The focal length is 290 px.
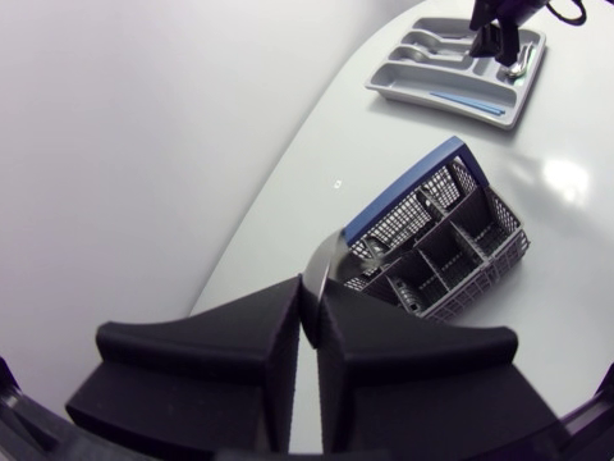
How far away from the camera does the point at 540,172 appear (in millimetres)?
329

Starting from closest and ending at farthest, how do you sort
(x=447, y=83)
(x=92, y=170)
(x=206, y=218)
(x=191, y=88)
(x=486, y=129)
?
(x=486, y=129) < (x=447, y=83) < (x=92, y=170) < (x=191, y=88) < (x=206, y=218)

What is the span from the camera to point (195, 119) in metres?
0.648

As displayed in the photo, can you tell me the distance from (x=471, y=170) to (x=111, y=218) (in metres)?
0.744

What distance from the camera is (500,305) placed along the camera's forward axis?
0.317 metres

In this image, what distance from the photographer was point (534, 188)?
13.05 inches

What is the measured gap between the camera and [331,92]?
781mm

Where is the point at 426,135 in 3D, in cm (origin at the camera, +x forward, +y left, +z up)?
(50.6, -23.2, 18.1)

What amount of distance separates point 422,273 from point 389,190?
17.1 cm

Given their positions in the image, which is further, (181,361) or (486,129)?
(486,129)

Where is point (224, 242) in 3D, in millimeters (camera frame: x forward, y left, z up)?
(828, 242, -38)

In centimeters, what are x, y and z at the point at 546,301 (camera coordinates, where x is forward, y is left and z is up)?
(27.3, -30.9, -9.9)

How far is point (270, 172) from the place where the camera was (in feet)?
2.724

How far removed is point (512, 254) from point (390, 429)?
33.1cm

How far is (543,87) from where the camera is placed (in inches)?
13.74

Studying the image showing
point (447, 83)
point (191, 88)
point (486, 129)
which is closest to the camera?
point (486, 129)

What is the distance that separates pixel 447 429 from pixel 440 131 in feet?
1.816

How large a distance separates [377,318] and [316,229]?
544 mm

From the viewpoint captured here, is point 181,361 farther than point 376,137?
No

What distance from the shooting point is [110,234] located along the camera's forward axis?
61.9cm

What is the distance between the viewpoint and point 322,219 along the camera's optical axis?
60.7cm

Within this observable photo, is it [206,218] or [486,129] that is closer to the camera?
[486,129]

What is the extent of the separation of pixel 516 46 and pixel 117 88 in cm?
74.3
